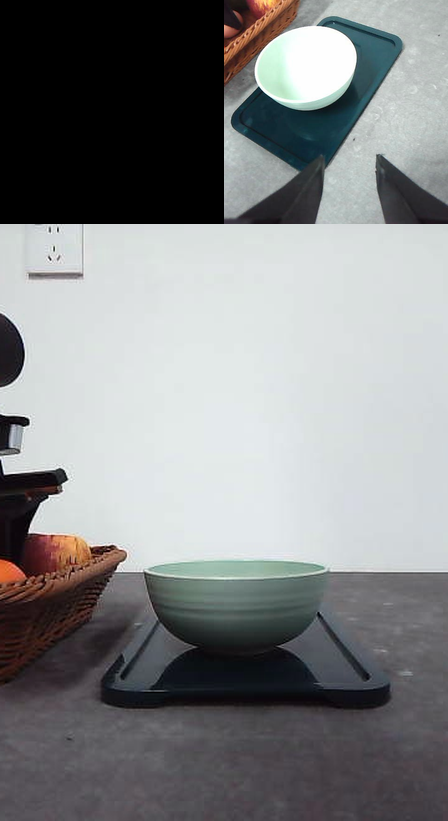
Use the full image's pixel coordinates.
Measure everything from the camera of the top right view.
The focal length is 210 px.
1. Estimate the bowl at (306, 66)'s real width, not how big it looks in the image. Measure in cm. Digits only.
12.7
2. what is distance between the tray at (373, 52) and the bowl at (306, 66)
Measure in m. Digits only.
0.114
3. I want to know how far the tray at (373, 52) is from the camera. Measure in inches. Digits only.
14.0
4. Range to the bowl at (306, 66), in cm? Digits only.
32.9
